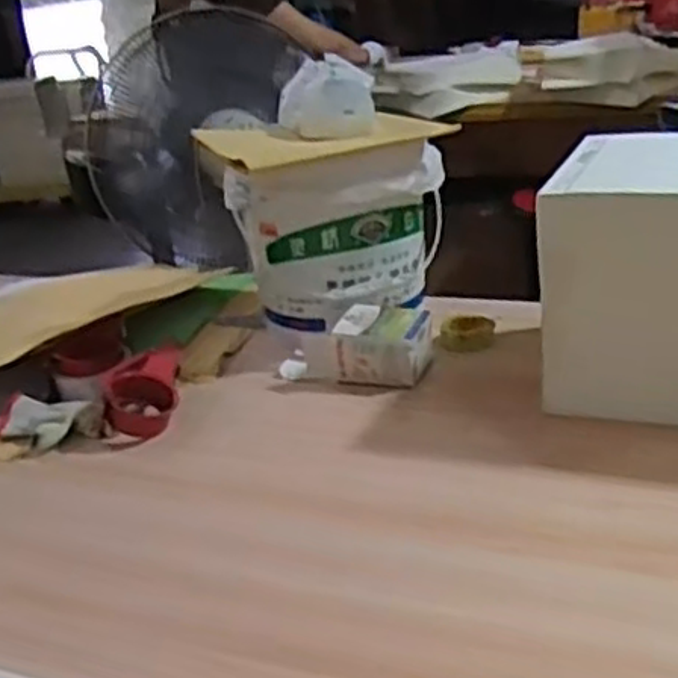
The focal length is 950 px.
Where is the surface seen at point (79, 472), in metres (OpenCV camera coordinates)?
(-0.256, 0.133, 0.950)

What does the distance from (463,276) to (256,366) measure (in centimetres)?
151.1

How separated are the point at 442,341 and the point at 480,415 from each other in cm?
17.6

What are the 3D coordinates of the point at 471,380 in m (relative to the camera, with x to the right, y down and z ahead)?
(0.148, 0.046, 1.053)

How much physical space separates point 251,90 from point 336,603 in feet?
5.761

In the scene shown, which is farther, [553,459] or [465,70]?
[465,70]

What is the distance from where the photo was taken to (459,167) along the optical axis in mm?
2487

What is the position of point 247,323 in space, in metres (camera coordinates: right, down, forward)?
(-0.130, -0.023, 1.364)

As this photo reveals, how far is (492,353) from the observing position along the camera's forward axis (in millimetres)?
1114

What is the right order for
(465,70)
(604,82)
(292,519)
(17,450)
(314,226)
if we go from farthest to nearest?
(465,70) > (604,82) > (314,226) > (17,450) > (292,519)

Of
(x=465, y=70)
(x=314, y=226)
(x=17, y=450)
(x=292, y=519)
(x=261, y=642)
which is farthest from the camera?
(x=465, y=70)

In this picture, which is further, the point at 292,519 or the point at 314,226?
the point at 314,226

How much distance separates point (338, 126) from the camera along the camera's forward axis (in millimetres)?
1129

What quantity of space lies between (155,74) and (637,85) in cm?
117.9

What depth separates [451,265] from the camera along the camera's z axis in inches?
101.40

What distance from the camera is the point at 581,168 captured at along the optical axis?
0.955 metres

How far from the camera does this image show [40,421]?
100.0 centimetres

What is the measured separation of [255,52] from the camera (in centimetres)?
228.0

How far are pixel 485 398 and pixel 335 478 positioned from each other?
8.33 inches

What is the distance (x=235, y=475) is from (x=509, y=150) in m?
1.720

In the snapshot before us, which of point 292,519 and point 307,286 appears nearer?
point 292,519

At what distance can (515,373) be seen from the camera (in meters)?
1.059

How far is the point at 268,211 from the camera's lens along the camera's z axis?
1092 mm
